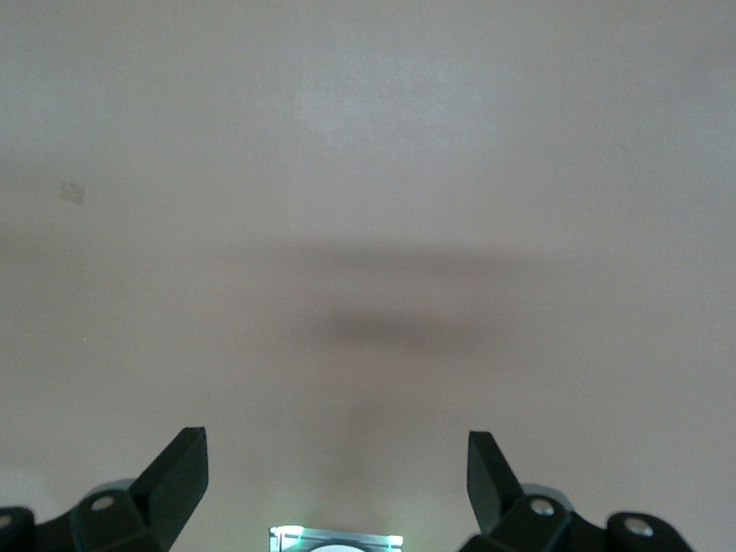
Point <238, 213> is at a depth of 0.542 m.
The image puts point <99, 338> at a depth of 0.592 m.
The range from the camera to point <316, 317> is 0.572 m.
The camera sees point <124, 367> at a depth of 0.601 m.
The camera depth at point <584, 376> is 0.575 m.
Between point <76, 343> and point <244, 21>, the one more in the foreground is point <244, 21>.
